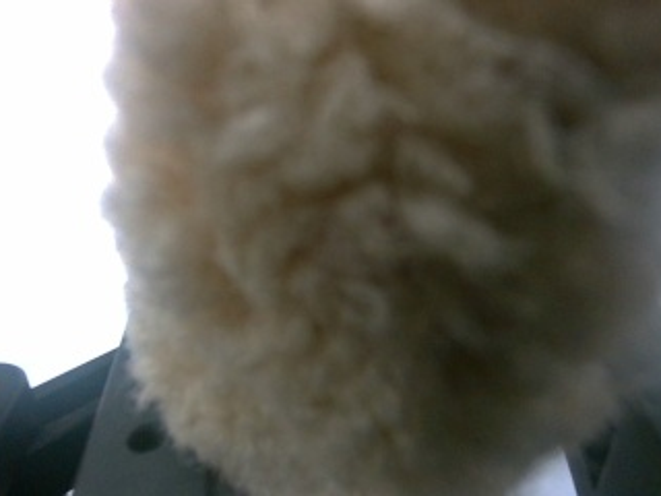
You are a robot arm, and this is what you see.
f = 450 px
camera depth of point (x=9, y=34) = 9 inches.
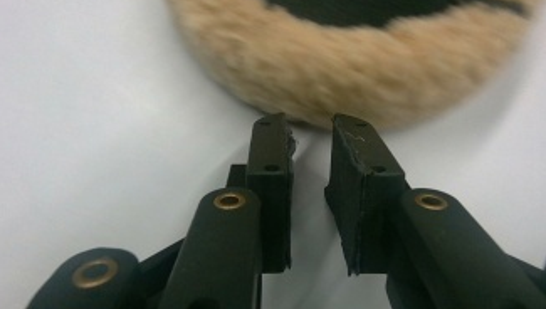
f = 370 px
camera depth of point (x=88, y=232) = 4 inches.
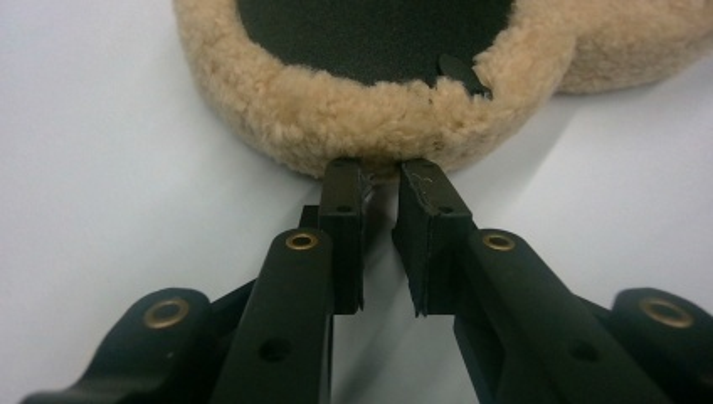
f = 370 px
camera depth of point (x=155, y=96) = 5 inches.
